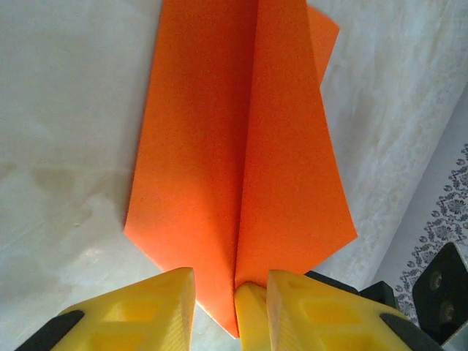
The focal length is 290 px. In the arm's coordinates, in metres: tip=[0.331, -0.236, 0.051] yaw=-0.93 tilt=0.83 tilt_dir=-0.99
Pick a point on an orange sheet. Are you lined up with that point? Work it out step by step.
Orange sheet: at (238, 199)
Spot straight below the gripper: (170, 238)
Error right in the image ≈ 0.033 m
Error up in the image ≈ 0.005 m
Image right, in the arm's axes = (cos(yaw), sin(yaw)) = (cos(-0.93), sin(-0.93)) = (0.598, -0.802)
Image up, in the arm's axes = (-sin(yaw), cos(yaw)) = (0.802, 0.598)
Move = error right · image right + error up · image up = 0.033 · (0.598, -0.802) + 0.005 · (0.802, 0.598) = (0.024, -0.023) m
Goal = tip + move = (0.331, -0.236) + (0.024, -0.023) = (0.355, -0.259) m
Length of the move = √(0.024² + (-0.023)²) = 0.033 m
Lined up (within 0.02 m)? 0.033 ≥ 0.02, so no
